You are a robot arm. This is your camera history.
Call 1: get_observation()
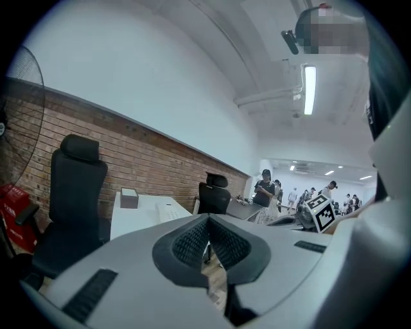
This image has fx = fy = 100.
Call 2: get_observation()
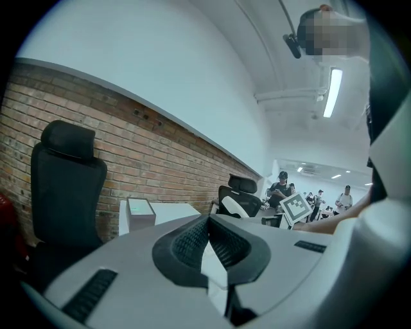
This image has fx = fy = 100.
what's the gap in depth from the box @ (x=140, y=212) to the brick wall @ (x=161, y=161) about 0.37 meters
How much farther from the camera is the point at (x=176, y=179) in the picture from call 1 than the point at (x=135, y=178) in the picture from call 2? 0.61 meters
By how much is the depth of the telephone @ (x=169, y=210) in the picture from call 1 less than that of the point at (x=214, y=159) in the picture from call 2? 0.56 meters
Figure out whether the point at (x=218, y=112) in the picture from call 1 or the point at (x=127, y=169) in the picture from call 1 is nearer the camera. the point at (x=127, y=169) in the picture from call 1
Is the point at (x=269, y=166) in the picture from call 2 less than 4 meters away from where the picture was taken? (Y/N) Y
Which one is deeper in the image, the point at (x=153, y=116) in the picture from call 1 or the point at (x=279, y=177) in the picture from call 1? the point at (x=279, y=177) in the picture from call 1
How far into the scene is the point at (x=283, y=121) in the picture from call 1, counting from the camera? about 2.41 meters
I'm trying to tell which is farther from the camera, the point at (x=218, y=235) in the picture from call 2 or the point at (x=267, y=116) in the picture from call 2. the point at (x=267, y=116) in the picture from call 2
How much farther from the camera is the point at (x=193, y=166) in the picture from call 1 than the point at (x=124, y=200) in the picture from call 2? 0.85 meters
